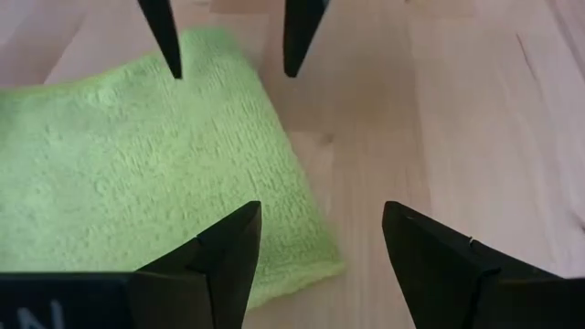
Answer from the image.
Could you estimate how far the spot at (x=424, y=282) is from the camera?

7.8 centimetres

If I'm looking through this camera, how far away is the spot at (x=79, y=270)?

13.3 centimetres

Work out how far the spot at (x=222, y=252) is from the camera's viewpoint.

6.7 centimetres

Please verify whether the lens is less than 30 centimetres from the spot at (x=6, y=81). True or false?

true

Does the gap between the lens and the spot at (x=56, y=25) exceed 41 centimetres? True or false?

false

